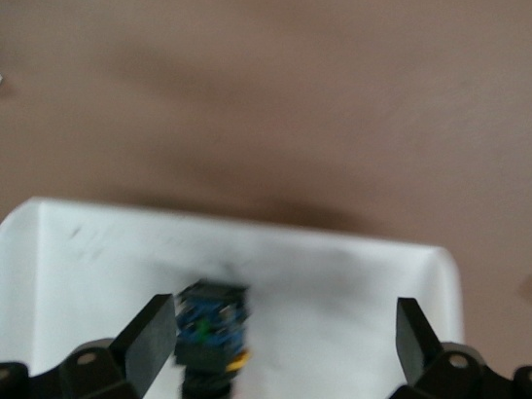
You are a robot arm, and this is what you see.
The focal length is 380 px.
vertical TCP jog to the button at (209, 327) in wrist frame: down: 1.5 inches
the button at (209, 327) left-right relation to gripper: left
